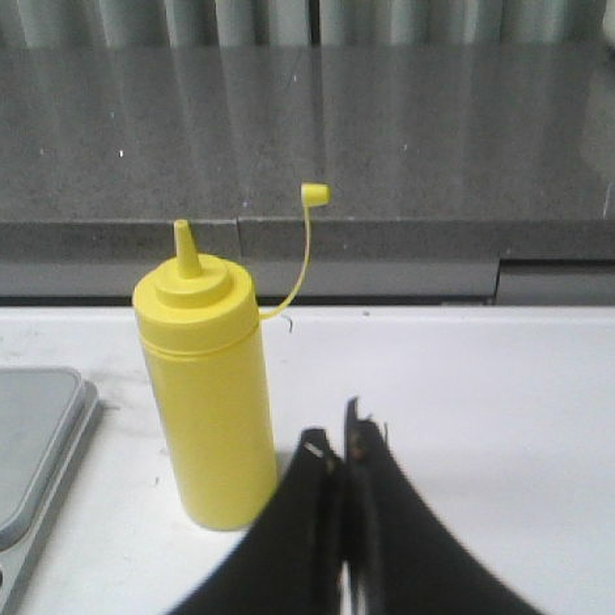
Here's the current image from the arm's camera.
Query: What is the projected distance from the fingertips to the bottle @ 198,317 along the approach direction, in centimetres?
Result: 18.7 cm.
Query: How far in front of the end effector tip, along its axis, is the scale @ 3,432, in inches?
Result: 10.4 in.
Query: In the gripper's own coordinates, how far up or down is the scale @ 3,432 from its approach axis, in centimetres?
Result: Down: 15.7 cm.
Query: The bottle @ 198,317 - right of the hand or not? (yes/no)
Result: No.
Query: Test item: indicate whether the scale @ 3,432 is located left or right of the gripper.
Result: Left.
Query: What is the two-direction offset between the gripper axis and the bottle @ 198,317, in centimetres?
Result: Left: 6.7 cm; down: 4.5 cm.
